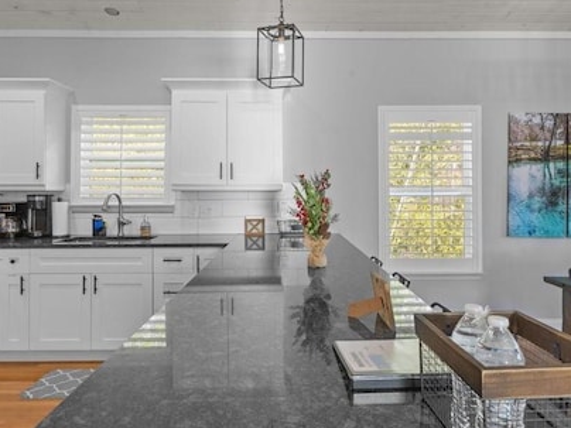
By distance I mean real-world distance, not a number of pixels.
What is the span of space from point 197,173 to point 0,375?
84.7 inches

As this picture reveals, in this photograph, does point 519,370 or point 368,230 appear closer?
point 519,370

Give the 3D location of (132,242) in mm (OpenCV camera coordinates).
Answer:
(-1286, 231, 4086)

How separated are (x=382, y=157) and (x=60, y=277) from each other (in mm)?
2994

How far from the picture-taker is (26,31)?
176 inches

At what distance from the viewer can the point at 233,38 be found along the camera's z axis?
4.53 meters

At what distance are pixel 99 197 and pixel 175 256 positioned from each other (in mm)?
1171

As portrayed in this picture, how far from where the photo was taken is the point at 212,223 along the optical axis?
4630mm

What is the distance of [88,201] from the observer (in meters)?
4.55

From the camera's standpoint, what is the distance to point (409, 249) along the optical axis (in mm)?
4622

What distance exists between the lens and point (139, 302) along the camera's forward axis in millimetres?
3953

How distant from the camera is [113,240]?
4.21 meters

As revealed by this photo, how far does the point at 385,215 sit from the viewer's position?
4610mm

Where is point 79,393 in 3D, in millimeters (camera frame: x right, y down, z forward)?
(-405, 352, 978)

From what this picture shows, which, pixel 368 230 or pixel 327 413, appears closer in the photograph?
pixel 327 413

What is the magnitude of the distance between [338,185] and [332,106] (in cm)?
76

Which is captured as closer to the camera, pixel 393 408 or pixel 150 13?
pixel 393 408

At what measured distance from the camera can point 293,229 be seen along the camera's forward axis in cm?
421

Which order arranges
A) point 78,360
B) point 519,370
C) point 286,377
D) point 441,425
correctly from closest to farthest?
point 519,370
point 441,425
point 286,377
point 78,360

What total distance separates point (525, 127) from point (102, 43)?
410 cm

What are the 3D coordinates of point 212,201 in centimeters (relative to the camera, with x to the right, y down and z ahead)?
(-69, -13, 461)

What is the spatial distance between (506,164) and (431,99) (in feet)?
3.09

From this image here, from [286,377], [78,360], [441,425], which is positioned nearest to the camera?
[441,425]
